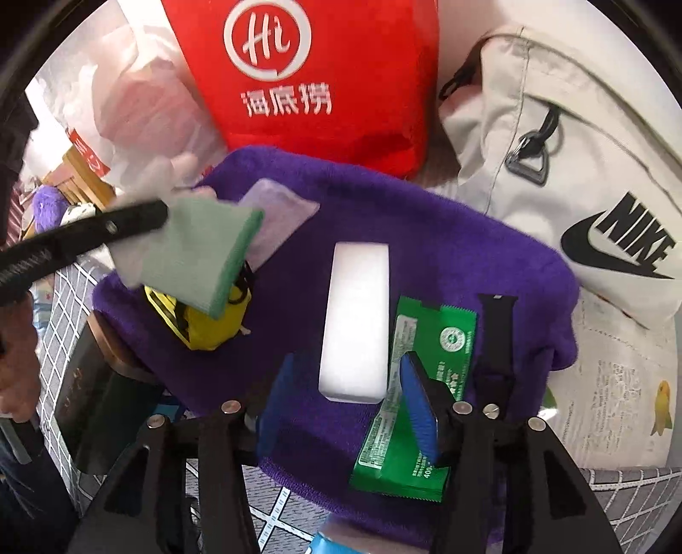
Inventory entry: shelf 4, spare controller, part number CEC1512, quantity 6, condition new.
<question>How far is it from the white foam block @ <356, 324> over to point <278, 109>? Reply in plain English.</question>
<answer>From the white foam block @ <356, 324> to point <278, 109> it is 8.0 inches.</answer>
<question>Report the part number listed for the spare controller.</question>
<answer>CEC1512</answer>
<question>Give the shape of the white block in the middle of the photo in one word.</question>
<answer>Rectangular</answer>
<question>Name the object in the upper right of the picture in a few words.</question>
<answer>A pale Nike bag</answer>
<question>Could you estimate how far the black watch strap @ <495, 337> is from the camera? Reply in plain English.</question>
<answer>The depth of the black watch strap @ <495, 337> is 6.1 inches.</answer>
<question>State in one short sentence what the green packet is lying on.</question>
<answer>The green packet is lying on a purple cloth.</answer>
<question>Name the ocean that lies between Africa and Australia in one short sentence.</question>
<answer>The Indian Ocean lies between Africa and Australia.</answer>
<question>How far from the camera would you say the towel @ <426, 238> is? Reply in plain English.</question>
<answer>The camera is separated from the towel @ <426, 238> by 7.6 inches.</answer>
